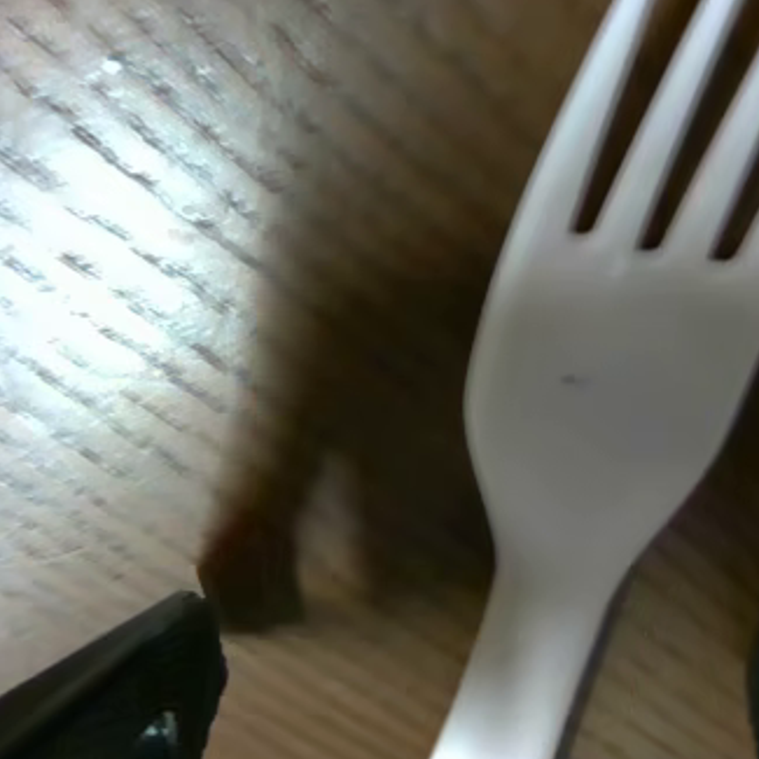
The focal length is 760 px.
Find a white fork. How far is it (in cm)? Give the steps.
Position in the image: (624, 328)
Edges: (485, 317), (729, 423)
Size in pixels = √((729 - 485)² + (423 - 317)²) = 266 px
Real size ≈ 2.8 cm
Distance = focal length · real size / size in pixels = 760 · 2.8 / 266 = 8.0 cm
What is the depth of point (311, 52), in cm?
6.3
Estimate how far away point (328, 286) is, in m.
0.074
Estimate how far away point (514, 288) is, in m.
0.073
